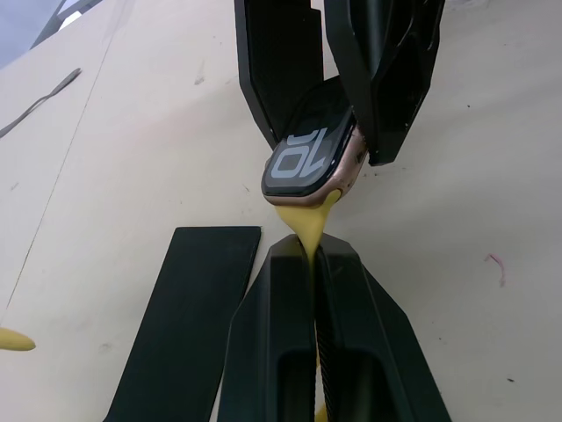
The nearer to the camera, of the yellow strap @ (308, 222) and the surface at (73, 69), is the yellow strap @ (308, 222).
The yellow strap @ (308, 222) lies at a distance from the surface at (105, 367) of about 16.4 cm.
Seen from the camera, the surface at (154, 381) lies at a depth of 16.1 cm.
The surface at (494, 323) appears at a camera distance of 11.3 cm.
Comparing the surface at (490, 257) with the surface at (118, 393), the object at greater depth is the surface at (118, 393).
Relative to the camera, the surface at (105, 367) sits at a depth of 18.7 cm.
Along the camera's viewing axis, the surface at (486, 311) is 11.6 cm out.
